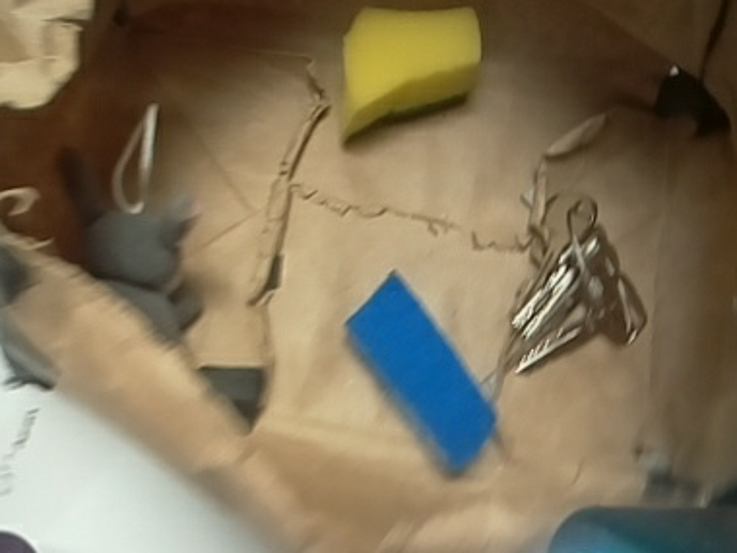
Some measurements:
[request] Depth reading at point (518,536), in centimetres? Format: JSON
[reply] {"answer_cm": 13}
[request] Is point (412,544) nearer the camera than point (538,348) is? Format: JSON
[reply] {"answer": true}
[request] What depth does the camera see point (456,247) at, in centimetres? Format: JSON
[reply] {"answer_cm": 27}
